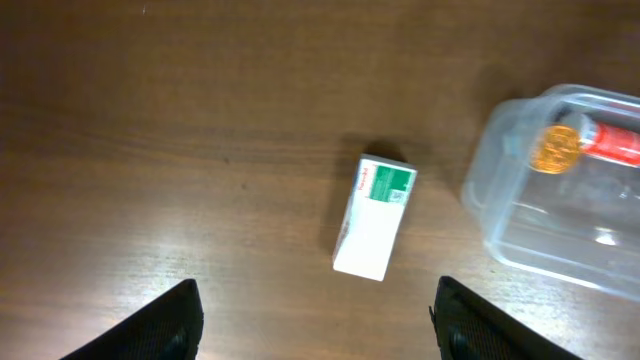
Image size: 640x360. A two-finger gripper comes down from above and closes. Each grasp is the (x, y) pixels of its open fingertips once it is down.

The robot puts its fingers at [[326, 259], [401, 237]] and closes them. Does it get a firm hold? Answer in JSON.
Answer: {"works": true}

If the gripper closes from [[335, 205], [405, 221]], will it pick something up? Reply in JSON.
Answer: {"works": true}

